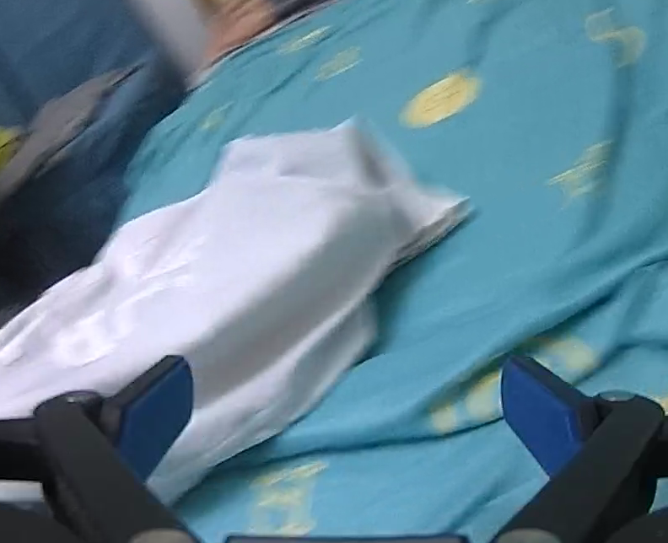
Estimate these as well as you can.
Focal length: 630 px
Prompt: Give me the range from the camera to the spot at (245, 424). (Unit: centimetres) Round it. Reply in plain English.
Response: Along the camera's viewing axis, the spot at (245, 424) is 34 cm out.

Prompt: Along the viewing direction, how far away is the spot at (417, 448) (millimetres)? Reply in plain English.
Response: The spot at (417, 448) is at a depth of 307 mm.

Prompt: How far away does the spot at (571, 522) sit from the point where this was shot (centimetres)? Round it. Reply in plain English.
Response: From the viewpoint of this photo, the spot at (571, 522) is 6 cm away.

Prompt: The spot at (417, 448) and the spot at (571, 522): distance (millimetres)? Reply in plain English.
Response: Between the spot at (417, 448) and the spot at (571, 522), the distance is 252 mm.

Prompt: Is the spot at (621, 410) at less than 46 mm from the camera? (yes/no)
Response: no

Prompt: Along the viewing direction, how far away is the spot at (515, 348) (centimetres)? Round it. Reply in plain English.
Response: The spot at (515, 348) appears at a camera distance of 31 cm.

